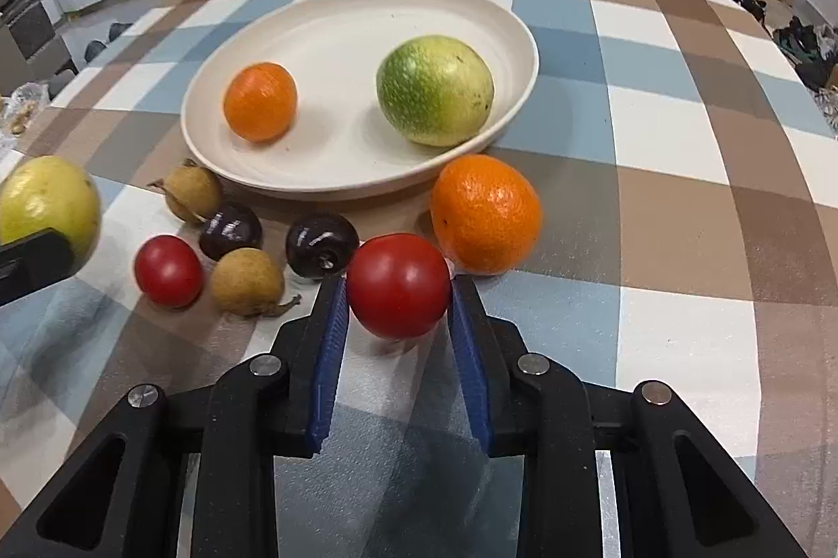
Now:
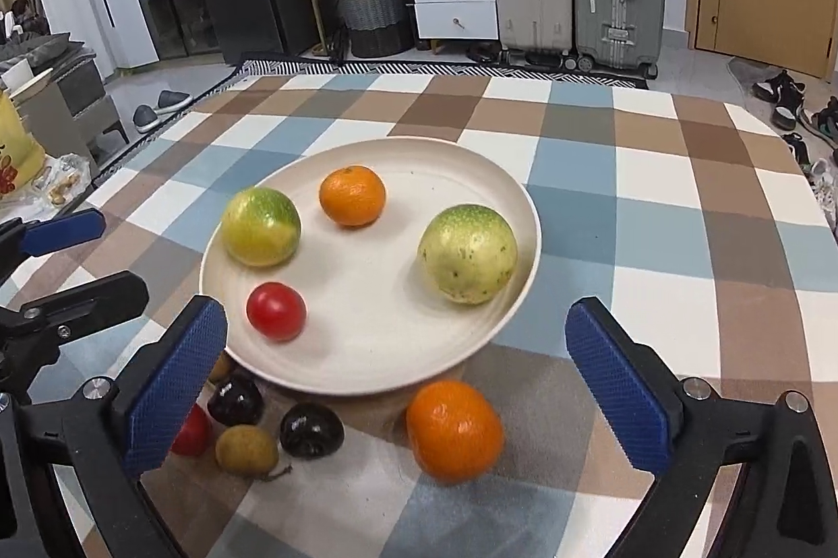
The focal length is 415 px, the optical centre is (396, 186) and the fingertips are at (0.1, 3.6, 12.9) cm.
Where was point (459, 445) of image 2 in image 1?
[500, 212]
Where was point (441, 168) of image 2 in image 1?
[423, 8]
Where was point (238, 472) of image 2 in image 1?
[241, 305]
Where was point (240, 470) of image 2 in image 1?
[243, 301]
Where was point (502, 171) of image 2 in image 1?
[488, 3]
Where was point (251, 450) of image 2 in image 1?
[255, 270]
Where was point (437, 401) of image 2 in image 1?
[465, 171]
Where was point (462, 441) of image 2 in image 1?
[502, 207]
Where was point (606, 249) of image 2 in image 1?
[596, 72]
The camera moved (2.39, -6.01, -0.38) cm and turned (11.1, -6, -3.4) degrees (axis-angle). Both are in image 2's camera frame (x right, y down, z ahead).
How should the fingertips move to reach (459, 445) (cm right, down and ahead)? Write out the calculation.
Same point in image 1: (500, 212)
Lens distortion: too large to triangulate
Estimated depth ≈ 13.3 cm
Right of the camera ≈ 2.4 cm
Down from the camera ≈ 9.8 cm
From the fingertips = (right, down, depth) - fingertips = (2.4, 9.8, 13.3) - (0.1, 3.6, 12.9) = (2.3, 6.2, 0.4) cm
Between the fingers? no
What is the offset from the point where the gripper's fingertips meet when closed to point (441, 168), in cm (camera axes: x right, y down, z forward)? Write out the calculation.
Same point in image 1: (423, 8)
Lens distortion: too large to triangulate
Estimated depth ≈ 31.4 cm
Right of the camera = (x - centre x) · depth / focal length = (441 - 396) · 31.4 / 415 = 3.4 cm
Down from the camera = (y - centre y) · depth / focal length = (168 - 186) · 31.4 / 415 = -1.4 cm
From the fingertips = (right, down, depth) - fingertips = (3.4, -1.4, 31.4) - (0.1, 3.6, 12.9) = (3.3, -5.0, 18.5) cm
Between the fingers? no
